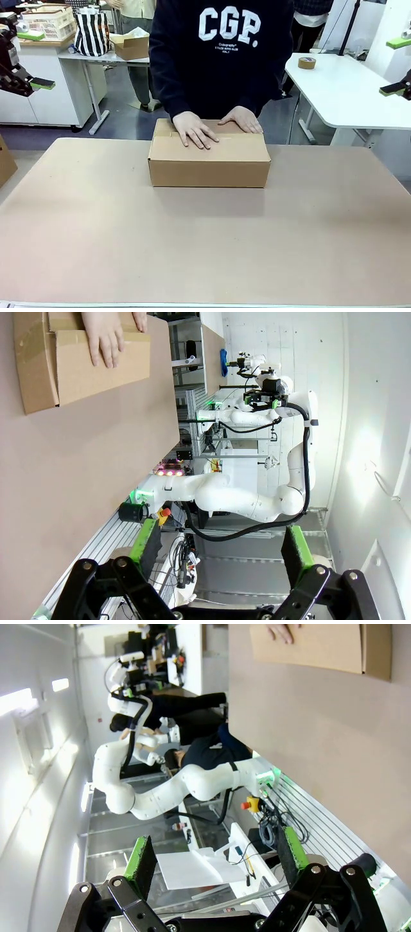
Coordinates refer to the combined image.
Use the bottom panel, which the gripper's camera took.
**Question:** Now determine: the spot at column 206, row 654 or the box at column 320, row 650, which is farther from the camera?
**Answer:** That's the spot at column 206, row 654.

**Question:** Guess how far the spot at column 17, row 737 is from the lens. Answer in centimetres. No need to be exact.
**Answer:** I'd say 184 cm.

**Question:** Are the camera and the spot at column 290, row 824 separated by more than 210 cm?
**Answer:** no

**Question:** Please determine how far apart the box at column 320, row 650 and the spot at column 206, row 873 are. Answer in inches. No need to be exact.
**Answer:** 40 in

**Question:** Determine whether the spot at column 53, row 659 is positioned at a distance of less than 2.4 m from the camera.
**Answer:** no

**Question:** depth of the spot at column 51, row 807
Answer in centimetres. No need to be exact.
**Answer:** That's 241 cm.

